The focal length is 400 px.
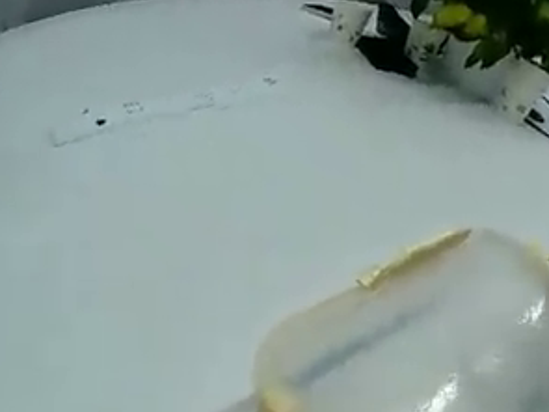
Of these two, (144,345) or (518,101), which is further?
(518,101)

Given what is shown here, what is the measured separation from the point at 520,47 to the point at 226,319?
59.9 centimetres

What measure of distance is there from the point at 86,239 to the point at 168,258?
64 millimetres

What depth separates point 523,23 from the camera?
47.6cm

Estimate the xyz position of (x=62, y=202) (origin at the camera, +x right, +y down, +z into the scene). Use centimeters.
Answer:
(-16.6, -1.2, 27.5)

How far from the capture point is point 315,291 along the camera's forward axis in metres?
0.241

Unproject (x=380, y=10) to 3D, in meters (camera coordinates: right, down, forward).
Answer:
(0.184, -0.412, 0.726)

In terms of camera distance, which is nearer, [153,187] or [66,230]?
[66,230]

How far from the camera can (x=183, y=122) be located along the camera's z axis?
37.5 centimetres

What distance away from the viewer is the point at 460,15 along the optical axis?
1.605ft

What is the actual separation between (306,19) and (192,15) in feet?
0.776

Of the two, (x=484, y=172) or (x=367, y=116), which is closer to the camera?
(x=484, y=172)

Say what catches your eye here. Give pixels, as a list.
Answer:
- white table (25, 260)
- container (427, 386)

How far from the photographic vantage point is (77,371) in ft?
0.594

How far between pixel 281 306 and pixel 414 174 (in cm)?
21.0

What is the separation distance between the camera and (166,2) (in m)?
0.776

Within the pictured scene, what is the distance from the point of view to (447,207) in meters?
0.335

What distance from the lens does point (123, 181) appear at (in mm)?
299
